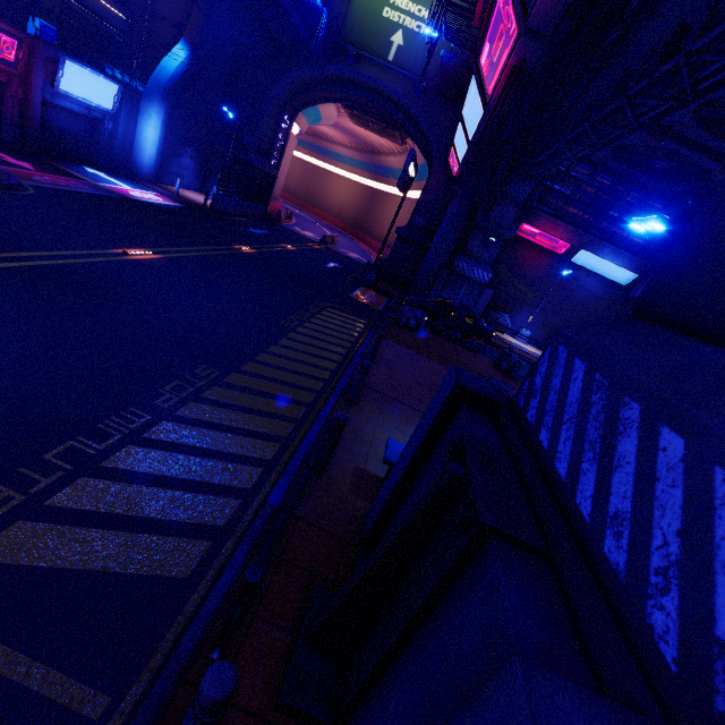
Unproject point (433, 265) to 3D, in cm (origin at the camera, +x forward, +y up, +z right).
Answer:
(2550, 681, 498)

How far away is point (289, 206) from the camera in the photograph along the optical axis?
191ft

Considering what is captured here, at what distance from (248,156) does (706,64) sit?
26.7m

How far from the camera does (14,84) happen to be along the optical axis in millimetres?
16391

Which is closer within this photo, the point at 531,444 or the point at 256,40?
the point at 531,444

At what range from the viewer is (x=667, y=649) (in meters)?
1.46

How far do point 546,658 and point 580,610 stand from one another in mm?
388

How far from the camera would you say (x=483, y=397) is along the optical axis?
3914mm

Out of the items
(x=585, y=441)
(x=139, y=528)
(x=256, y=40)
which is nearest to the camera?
(x=585, y=441)

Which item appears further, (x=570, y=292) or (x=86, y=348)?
(x=570, y=292)

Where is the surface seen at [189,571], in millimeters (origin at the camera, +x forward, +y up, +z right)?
(3936, -2269, -1876)

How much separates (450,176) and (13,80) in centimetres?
2415

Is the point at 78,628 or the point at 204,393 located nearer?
the point at 78,628

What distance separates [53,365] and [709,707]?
25.4 feet

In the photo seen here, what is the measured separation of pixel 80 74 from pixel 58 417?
22471mm

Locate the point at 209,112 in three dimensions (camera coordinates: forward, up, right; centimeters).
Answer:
(2581, 1779, -1093)

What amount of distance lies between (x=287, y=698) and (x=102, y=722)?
1.37m

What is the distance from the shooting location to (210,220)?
21.6 m

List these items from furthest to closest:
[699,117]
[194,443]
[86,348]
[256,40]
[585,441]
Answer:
[256,40] → [699,117] → [86,348] → [194,443] → [585,441]

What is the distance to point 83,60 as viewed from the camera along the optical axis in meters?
18.4

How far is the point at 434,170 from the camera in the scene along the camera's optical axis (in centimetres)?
2616

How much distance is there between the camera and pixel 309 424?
7.30 metres

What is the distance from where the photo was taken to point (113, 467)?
183 inches
